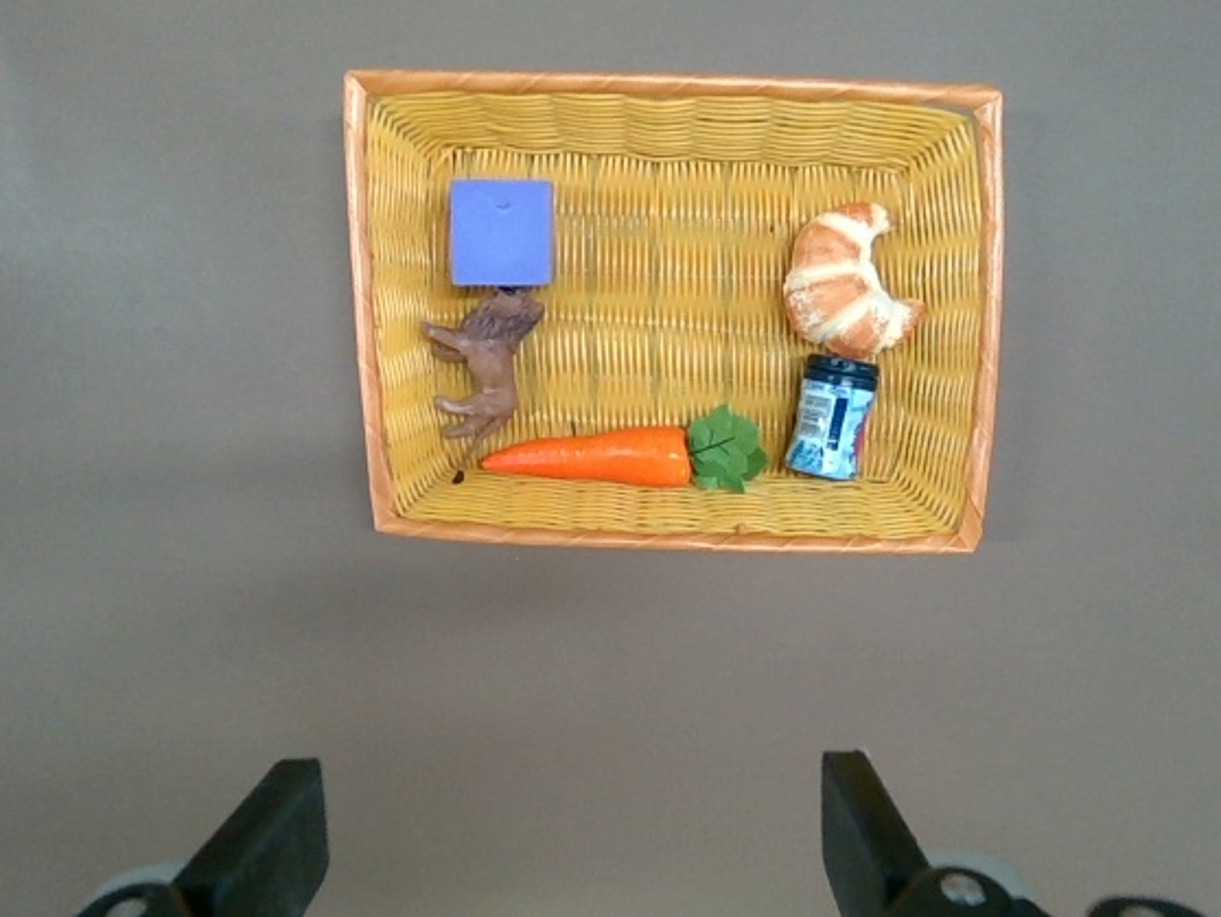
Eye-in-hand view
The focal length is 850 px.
Operator: Is the purple cube small enough across to fit a 3.5 cm opening?
Robot: No
Operator: Tell me the distance between the yellow tray at 688,180 and the purple cube at 499,215. A rough figure will do.
Robot: 13 cm
Operator: how wide the yellow tray is? A rough figure will do.
Robot: 39 cm
